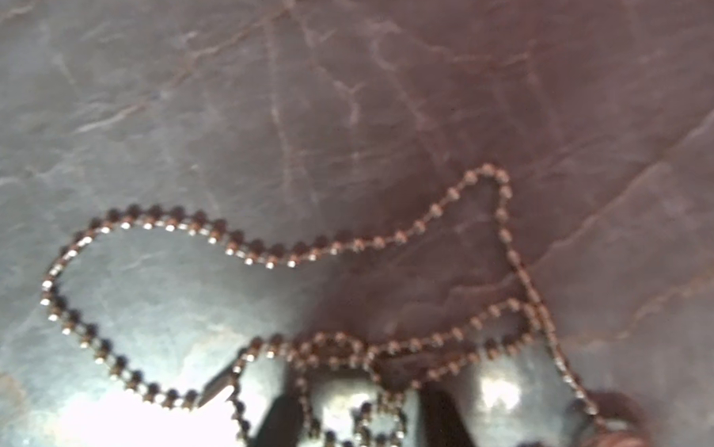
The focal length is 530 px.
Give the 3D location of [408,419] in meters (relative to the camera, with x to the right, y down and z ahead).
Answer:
(0.009, 0.032, 0.105)

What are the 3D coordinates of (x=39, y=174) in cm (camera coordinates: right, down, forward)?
(-5.4, -0.8, 9.0)

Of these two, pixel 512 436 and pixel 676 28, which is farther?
pixel 512 436

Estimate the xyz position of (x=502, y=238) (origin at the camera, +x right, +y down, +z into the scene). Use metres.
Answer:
(0.024, 0.002, 0.091)

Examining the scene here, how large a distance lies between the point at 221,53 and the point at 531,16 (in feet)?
0.160

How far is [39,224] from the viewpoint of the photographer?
0.093 metres

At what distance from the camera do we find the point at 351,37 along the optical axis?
3.15 inches

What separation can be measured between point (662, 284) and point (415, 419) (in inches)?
1.91

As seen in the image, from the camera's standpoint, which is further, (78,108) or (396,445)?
(396,445)

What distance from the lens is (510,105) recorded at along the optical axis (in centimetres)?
8.3

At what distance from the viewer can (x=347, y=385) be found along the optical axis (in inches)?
4.04

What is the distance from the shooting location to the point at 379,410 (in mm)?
103

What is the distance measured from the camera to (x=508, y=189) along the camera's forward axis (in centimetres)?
8.8

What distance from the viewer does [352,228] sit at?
92mm

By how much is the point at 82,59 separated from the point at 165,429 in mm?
65

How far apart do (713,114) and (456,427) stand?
0.062 m

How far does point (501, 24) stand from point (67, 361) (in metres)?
0.094

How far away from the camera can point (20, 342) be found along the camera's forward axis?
0.102 m

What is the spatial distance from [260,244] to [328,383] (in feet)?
0.090

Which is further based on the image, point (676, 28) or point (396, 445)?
point (396, 445)

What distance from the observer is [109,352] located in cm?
10.2
